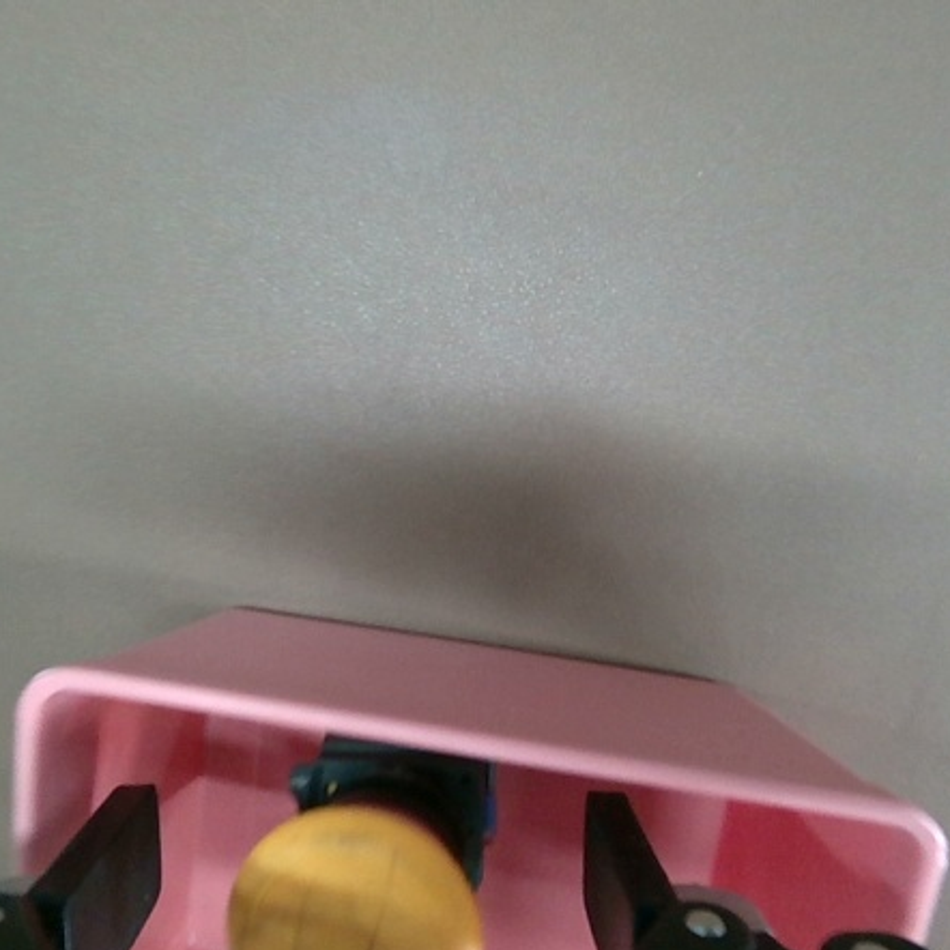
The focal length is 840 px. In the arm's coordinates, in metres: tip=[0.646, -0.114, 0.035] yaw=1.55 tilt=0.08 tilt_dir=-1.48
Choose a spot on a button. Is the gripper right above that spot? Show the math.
Button: pixel (351, 918)
Going straight down, the gripper lands at: (378, 821)
Error right in the image ≈ 0.002 m
Error up in the image ≈ 0.006 m, ignoring height (the point only appears below the landing spot because of the viewpoint)
Image right, in the arm's axes = (cos(yaw), sin(yaw)) = (cos(1.55), sin(1.55)) = (0.021, 1.000)
Image up, in the arm's axes = (-sin(yaw), cos(yaw)) = (-1.000, 0.021)
Move = error right × image right + error up × image up = 0.002 × (0.021, 1.000) + 0.006 × (-1.000, 0.021) = (-0.006, 0.002) m
Goal = tip + move = (0.646, -0.114) + (-0.006, 0.002) = (0.640, -0.112) m
Length of the move = √((-0.006)² + 0.002²) = 0.006 m
Lined up (within 0.02 m)? 0.006 < 0.02, so yes
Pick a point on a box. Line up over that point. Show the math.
Box: pixel (471, 712)
Going straight down, the gripper lands at: (378, 821)
Error right in the image ≈ 0.018 m
Error up in the image ≈ 0.027 m
Image right, in the arm's axes = (cos(yaw), sin(yaw)) = (cos(1.55), sin(1.55)) = (0.021, 1.000)
Image up, in the arm's axes = (-sin(yaw), cos(yaw)) = (-1.000, 0.021)
Move = error right × image right + error up × image up = 0.018 × (0.021, 1.000) + 0.027 × (-1.000, 0.021) = (-0.027, 0.019) m
Goal = tip + move = (0.646, -0.114) + (-0.027, 0.019) = (0.619, -0.095) m
Length of the move = √((-0.027)² + 0.019²) = 0.033 m
Lined up before moving (within 0.02 m)? 0.033 ≥ 0.02, so no
